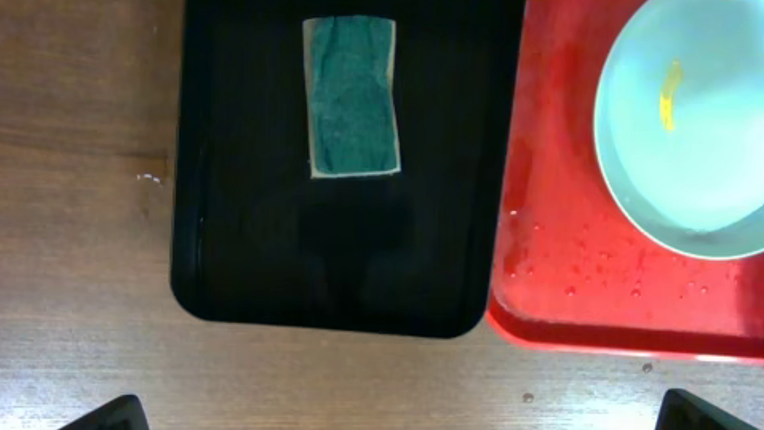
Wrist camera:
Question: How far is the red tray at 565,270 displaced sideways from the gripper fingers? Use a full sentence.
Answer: The side offset from the fingertips to the red tray at 565,270 works out to 10.9 cm right.

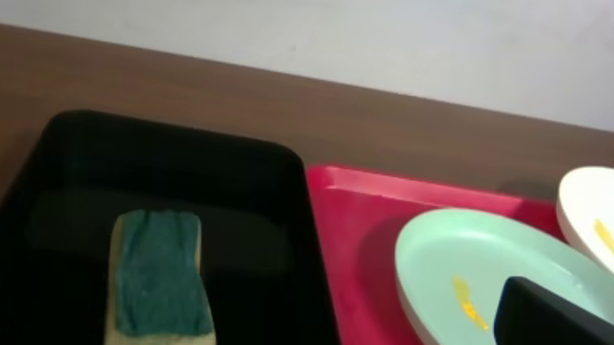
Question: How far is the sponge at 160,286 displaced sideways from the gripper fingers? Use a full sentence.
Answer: The side offset from the fingertips to the sponge at 160,286 works out to 4.5 cm left.

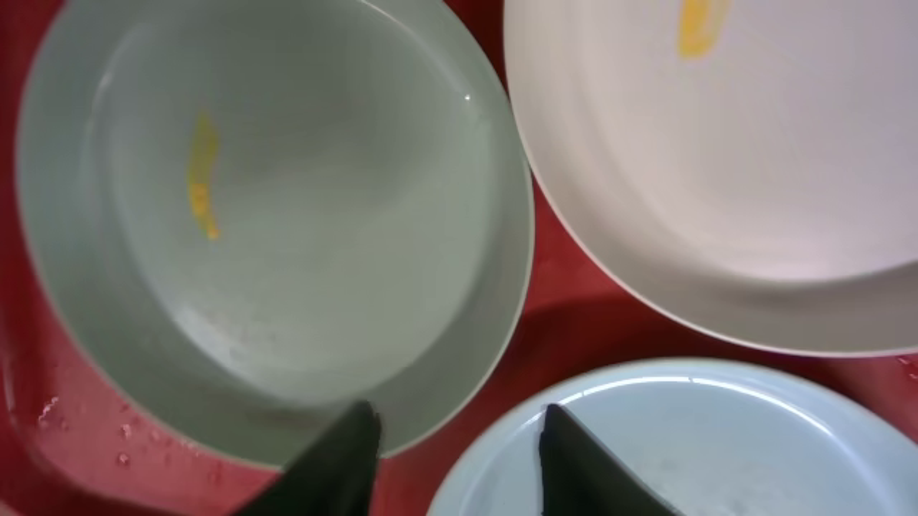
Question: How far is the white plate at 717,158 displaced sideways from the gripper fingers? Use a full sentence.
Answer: The side offset from the fingertips to the white plate at 717,158 works out to 8.3 cm right.

